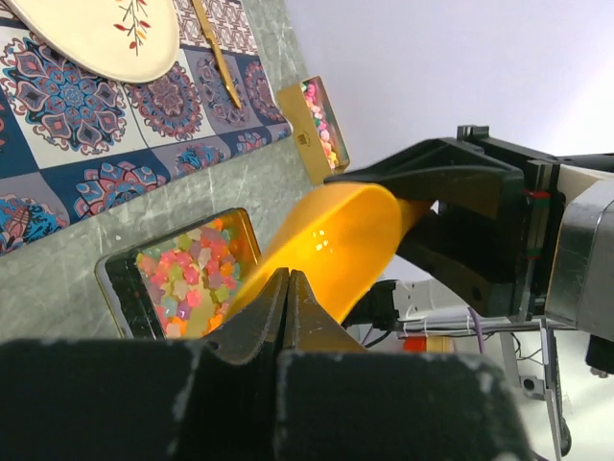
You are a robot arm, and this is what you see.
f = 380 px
<question>whats closer to the camera the spot at pixel (438, 67) or the spot at pixel (569, 160)</question>
<answer>The spot at pixel (569, 160)</answer>
<question>please estimate depth for the spot at pixel (553, 193)
(in millimetres)</question>
<answer>About 158 mm</answer>
<question>i need the depth for the spot at pixel (514, 155)
(in millimetres)</question>
<answer>About 182 mm</answer>
<question>Tell me: the spot at pixel (17, 312) or the spot at pixel (153, 294), which is nearer the camera?</question>
<answer>The spot at pixel (17, 312)</answer>
